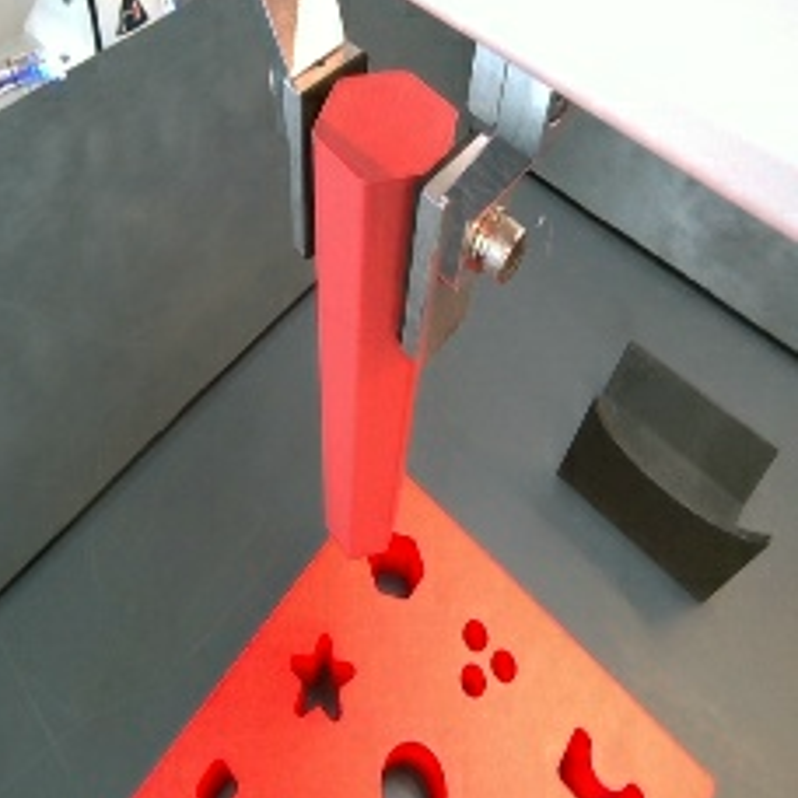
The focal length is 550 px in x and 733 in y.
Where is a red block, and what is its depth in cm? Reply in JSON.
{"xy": [379, 138], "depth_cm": 12.1}
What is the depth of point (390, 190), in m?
0.116
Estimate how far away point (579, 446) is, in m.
0.406
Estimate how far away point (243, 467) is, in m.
0.437
